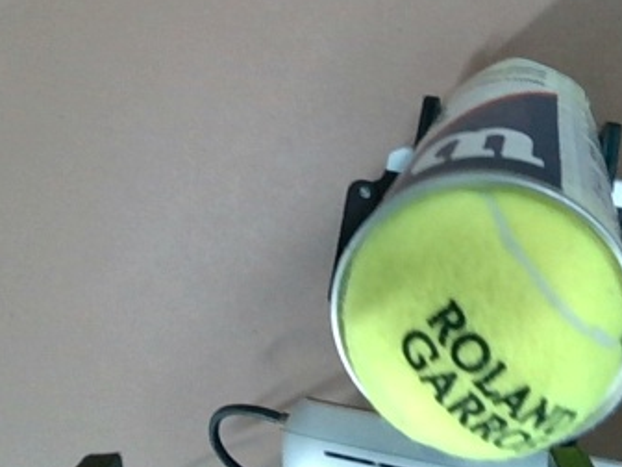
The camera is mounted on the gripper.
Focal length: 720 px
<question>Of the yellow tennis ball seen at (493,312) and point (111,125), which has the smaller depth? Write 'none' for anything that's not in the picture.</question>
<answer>the yellow tennis ball seen at (493,312)</answer>
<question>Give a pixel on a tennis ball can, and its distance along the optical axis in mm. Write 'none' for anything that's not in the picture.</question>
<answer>(511,134), 164 mm</answer>
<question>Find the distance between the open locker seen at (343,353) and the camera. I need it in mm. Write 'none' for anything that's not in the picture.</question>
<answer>none</answer>
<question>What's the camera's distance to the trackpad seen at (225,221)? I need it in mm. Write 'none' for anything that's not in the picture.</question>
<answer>none</answer>
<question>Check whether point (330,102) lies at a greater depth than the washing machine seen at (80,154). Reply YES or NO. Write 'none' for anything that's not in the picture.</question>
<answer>none</answer>
